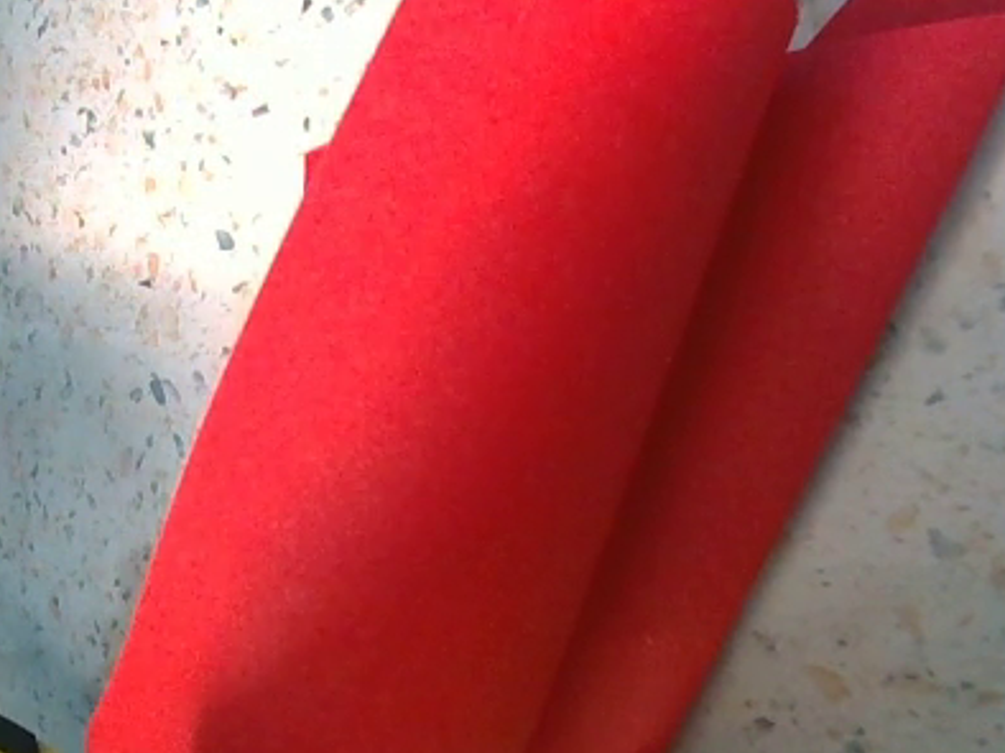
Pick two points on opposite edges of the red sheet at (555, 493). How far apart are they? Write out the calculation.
Real size ≈ 4.7 cm
Edge pixels: (244, 334), (744, 589)
Apparent size = √((744 − 244)² + (589 − 334)²) = 561 px
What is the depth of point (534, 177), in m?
0.07
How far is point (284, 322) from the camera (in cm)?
7.8
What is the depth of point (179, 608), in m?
0.09
